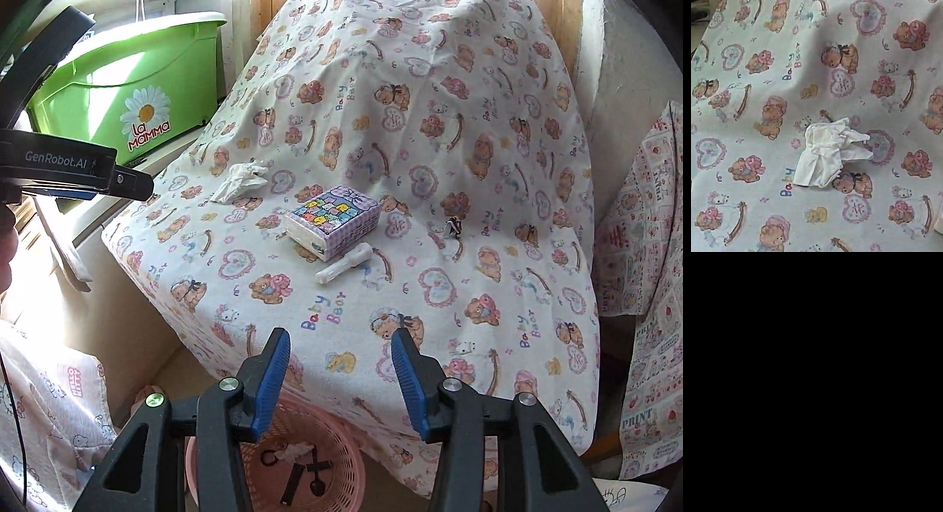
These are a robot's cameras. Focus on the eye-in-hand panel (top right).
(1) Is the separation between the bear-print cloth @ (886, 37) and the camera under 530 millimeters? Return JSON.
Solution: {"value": true}
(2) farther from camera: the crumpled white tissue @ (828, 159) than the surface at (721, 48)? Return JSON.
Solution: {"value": false}
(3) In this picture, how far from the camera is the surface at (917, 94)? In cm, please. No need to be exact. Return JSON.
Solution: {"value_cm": 26}
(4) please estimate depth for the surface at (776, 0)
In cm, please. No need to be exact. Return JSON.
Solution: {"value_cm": 30}
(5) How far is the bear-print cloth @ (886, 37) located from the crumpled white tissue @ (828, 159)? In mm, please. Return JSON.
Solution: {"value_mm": 127}
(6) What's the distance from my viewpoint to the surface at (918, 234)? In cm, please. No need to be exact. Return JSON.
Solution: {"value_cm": 21}
